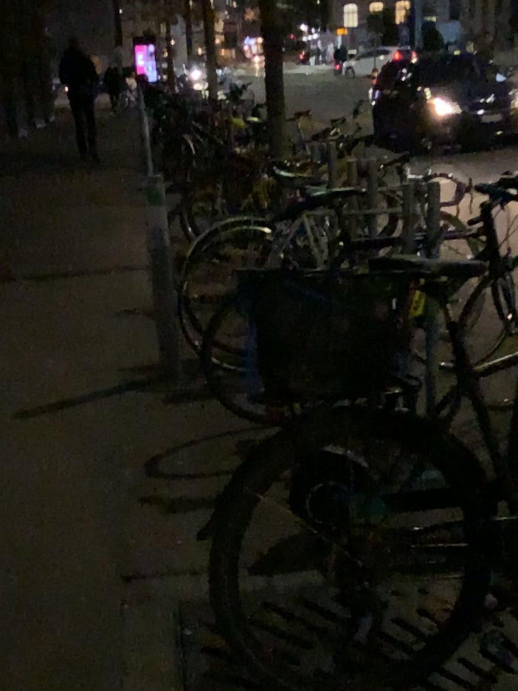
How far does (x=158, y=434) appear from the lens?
154 inches

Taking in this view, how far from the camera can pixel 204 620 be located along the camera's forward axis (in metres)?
2.58

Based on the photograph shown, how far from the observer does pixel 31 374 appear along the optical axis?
4629 millimetres

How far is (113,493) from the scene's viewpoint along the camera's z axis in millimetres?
3352

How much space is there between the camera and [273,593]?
8.45 ft

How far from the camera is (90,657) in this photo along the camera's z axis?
244 cm
